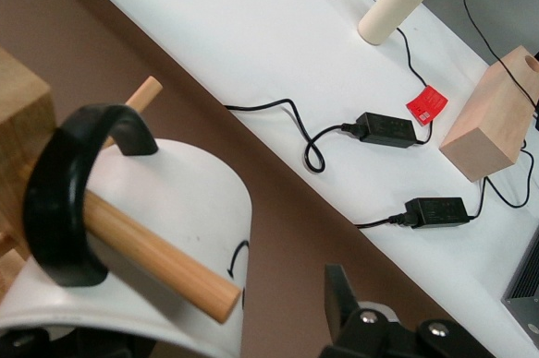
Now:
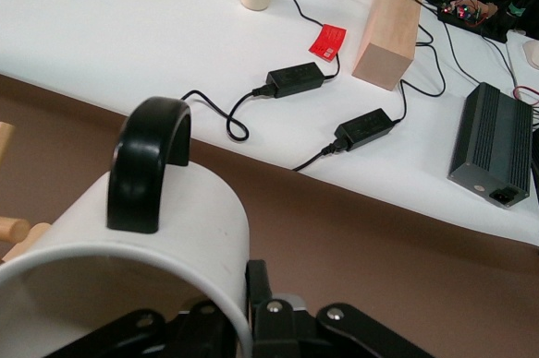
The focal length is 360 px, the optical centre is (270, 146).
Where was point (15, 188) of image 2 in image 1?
hidden
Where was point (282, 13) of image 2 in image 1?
[392, 56]
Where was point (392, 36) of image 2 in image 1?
[500, 130]
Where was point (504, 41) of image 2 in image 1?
out of view
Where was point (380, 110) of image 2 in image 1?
[460, 199]
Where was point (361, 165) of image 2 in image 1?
[422, 249]
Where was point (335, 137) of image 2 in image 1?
[405, 208]
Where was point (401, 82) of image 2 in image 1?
[485, 178]
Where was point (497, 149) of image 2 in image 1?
out of view
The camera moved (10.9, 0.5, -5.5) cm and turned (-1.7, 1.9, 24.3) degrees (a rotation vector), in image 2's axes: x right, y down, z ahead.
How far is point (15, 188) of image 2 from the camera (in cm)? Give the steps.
Match in image 1: hidden, so can't triangulate
Depth ≈ 48.1 cm
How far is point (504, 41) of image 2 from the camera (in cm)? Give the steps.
Match in image 1: out of view, so can't triangulate
Depth ≈ 101.2 cm
